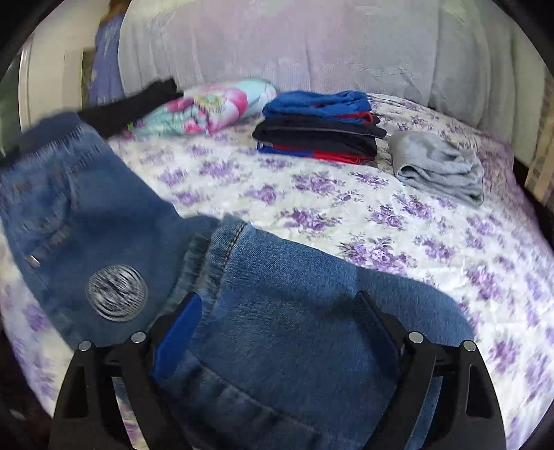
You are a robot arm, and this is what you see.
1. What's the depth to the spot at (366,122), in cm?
Its depth is about 34.0 centimeters.
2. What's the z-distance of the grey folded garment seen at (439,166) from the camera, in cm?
It's 30.5 centimeters away.
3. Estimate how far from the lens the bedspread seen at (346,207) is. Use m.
0.253 meters, roughly.
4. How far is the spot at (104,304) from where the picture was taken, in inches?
It's about 4.5 inches away.
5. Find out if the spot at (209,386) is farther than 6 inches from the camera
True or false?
False
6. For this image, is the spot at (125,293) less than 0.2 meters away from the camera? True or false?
True
